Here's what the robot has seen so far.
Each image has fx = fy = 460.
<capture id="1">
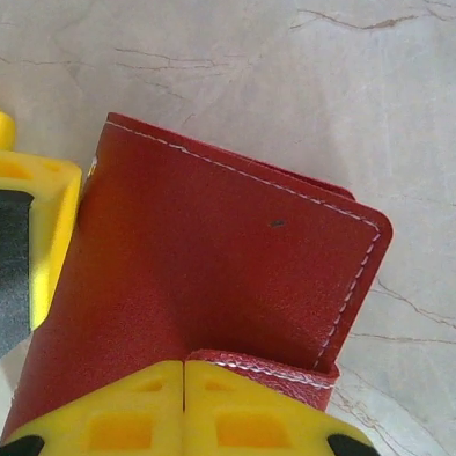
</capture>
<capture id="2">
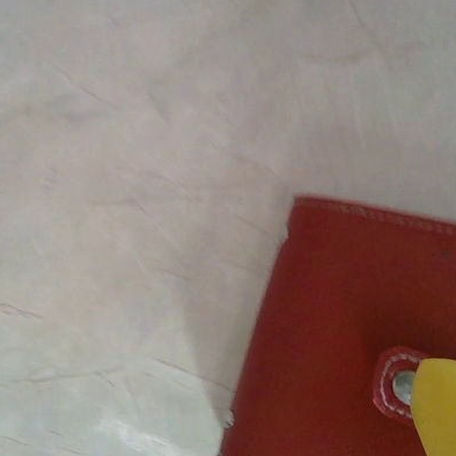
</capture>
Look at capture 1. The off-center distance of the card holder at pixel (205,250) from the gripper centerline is 0.2 inches to the right.
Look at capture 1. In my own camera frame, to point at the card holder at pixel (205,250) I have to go up.
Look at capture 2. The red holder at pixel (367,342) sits 3.3 inches from the gripper's fingertips.
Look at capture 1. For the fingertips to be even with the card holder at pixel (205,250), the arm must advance 1.0 inches.
